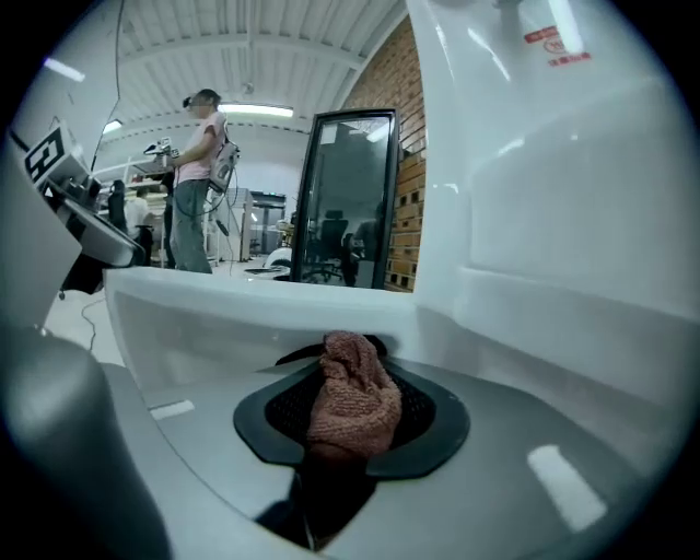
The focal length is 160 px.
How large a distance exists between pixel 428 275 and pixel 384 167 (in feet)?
2.022

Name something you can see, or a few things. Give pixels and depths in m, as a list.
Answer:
- pink-brown cloth (353,399): 0.063 m

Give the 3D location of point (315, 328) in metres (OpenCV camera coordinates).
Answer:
(-0.021, 0.030, 0.087)

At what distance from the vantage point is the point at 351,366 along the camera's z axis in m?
0.078

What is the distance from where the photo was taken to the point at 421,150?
1.884 feet

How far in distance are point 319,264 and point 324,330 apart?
22.79 inches

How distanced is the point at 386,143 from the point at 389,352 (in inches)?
28.10

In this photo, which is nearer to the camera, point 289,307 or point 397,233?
point 289,307

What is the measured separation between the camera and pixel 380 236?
567 millimetres

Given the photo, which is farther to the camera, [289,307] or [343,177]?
[343,177]

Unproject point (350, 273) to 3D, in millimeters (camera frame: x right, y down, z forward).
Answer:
(-10, -1, 625)

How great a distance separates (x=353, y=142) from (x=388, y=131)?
0.147 metres

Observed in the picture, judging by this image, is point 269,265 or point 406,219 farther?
point 269,265

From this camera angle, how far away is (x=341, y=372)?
0.247ft

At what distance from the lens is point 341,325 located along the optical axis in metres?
0.090

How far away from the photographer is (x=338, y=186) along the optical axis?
1.966 feet

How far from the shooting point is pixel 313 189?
620 millimetres

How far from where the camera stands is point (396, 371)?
73 mm
